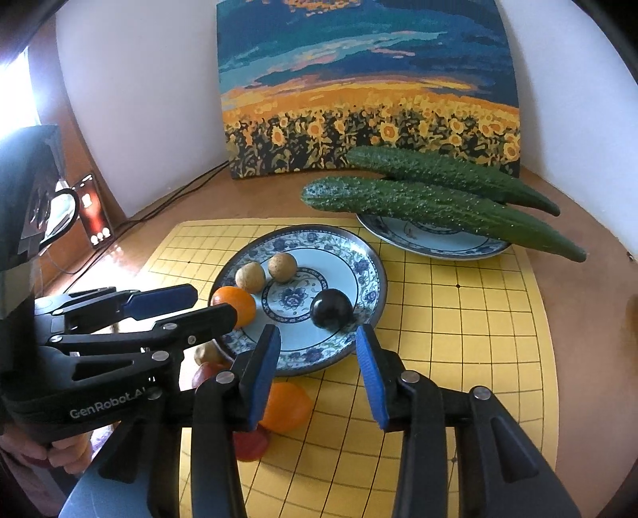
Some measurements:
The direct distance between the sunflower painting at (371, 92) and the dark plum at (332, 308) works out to 313 mm.
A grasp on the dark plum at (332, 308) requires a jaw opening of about 29 mm.
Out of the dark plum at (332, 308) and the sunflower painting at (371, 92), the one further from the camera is the sunflower painting.
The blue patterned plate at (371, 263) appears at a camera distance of 200 mm.
